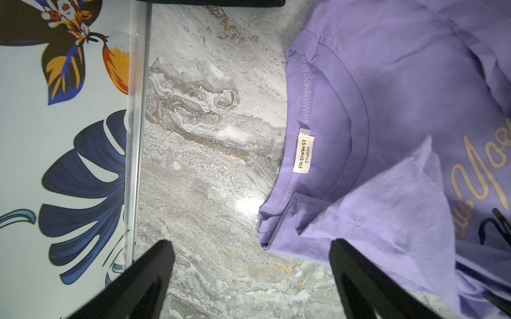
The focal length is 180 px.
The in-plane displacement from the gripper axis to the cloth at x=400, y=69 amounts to 13.8 cm right and 7.6 cm up.
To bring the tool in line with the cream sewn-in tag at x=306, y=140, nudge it right.
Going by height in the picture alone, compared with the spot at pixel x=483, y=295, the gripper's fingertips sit higher.
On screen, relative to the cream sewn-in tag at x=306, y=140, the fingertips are lower.
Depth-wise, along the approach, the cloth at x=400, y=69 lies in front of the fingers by 11.7 cm.
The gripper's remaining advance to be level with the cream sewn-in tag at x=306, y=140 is 11.4 cm.
